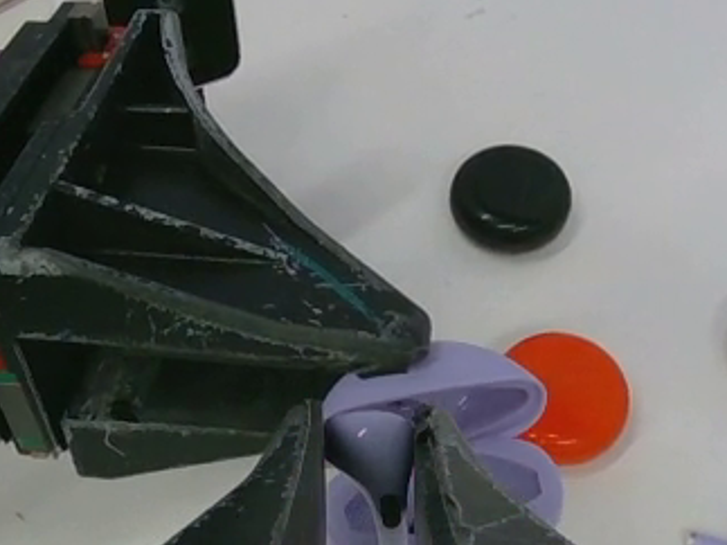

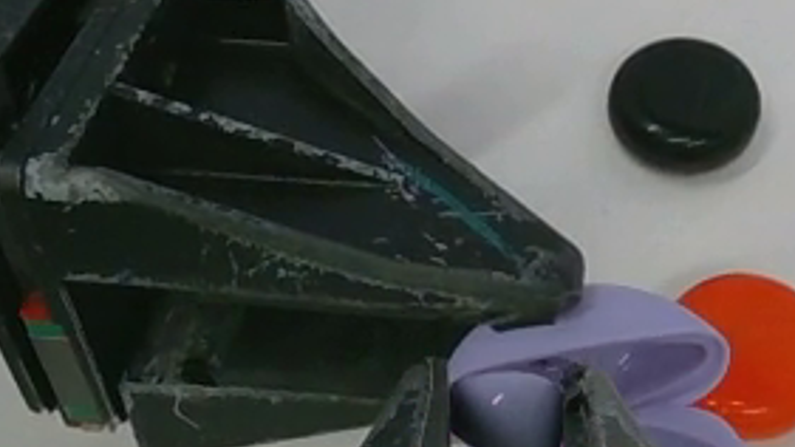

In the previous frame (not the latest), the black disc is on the right.
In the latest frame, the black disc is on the right.
